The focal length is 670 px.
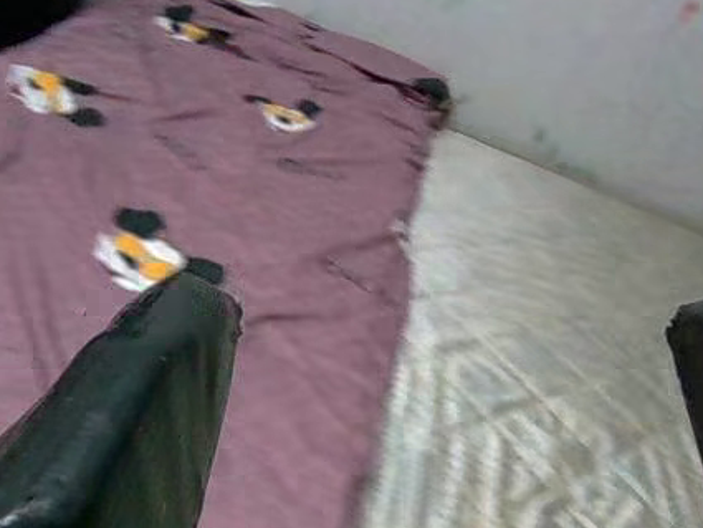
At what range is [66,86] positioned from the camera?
903 mm

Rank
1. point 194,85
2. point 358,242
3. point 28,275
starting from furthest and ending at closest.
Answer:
point 194,85
point 358,242
point 28,275

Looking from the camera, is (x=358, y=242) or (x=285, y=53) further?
(x=285, y=53)

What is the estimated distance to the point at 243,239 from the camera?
2.470 feet

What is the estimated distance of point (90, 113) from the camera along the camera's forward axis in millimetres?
877

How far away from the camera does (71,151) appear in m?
0.793

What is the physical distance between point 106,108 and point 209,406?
88.5 cm

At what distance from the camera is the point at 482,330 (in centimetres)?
79.2

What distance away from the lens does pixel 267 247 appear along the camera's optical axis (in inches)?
29.53

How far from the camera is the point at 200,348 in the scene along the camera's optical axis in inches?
3.19

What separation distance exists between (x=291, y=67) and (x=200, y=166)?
0.410 m

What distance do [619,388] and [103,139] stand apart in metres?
0.685

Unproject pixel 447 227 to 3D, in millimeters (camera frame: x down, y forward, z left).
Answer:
(-53, 988, -141)

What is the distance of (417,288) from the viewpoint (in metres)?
0.822

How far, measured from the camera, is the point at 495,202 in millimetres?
1127

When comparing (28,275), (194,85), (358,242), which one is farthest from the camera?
(194,85)

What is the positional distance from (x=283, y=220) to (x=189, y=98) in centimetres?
29.8

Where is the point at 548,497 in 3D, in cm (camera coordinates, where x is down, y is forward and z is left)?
(21.3, 59.9, -17.9)

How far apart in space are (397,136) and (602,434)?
0.598 m

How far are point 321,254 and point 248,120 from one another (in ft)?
1.041

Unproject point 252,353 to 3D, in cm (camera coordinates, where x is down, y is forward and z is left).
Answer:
(7.9, 60.5, 8.7)

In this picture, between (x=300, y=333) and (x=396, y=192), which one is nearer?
(x=300, y=333)

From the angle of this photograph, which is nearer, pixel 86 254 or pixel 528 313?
pixel 86 254
